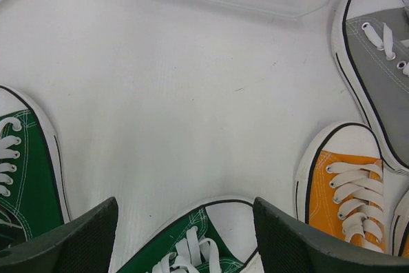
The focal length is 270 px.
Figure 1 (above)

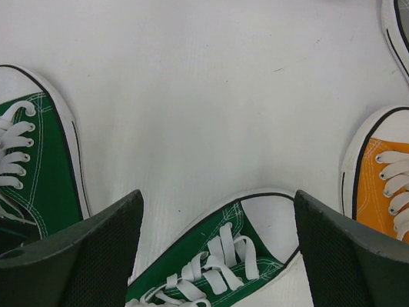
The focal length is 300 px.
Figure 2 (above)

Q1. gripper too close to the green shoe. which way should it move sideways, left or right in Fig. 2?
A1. right

